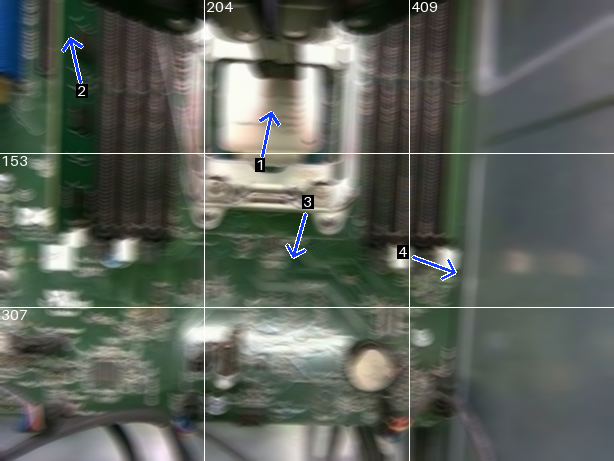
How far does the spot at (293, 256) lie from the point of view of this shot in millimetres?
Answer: about 175 mm
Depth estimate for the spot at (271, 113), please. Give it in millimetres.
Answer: about 164 mm
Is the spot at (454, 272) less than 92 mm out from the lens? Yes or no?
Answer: no
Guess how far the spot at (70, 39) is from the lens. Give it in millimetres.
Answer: about 143 mm
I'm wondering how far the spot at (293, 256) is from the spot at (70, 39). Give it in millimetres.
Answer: about 124 mm
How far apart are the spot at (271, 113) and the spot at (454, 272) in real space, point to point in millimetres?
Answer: about 111 mm
